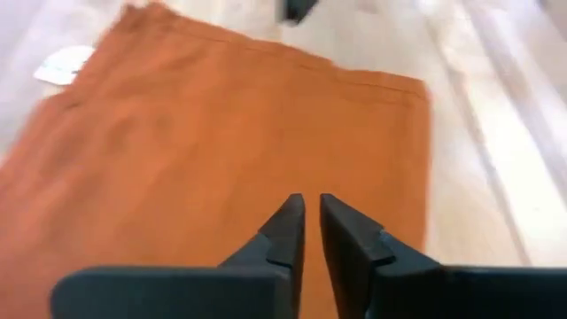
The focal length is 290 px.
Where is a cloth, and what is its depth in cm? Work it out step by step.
Position in the image: (207, 122)
Edge pixels: (6, 161), (429, 161)
Size in the image = 429 - 6 = 423 px
Actual size ≈ 25.9 cm
Distance = focal length × actual size / size in the image = 290 × 25.9 / 423 = 17.8 cm
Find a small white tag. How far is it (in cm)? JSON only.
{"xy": [58, 71], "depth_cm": 19.6}
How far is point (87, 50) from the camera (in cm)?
20.9
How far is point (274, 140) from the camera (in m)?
0.184
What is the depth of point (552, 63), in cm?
26.7
